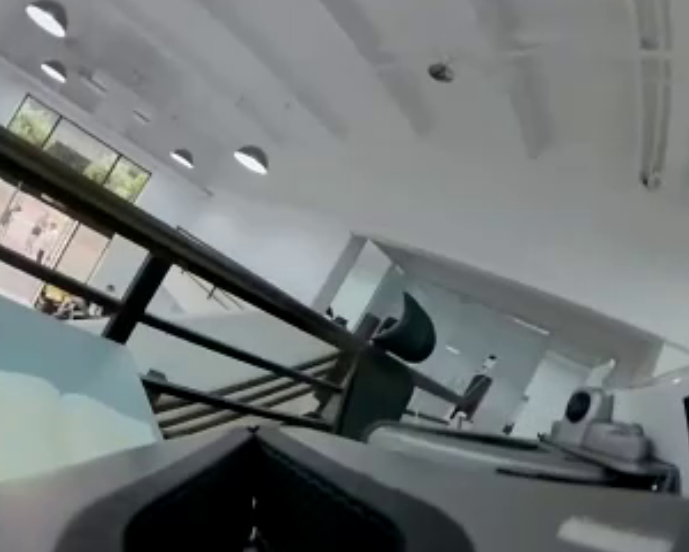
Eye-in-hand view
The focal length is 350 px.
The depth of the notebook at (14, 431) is 0.23 m.
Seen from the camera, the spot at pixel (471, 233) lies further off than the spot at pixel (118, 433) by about 3.60 m.
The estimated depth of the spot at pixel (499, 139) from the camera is 3.78 m.
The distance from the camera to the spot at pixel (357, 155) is 4.96 m.
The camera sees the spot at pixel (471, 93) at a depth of 3.36 m.
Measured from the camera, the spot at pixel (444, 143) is 4.36 m away.
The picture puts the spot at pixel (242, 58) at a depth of 3.99 m.
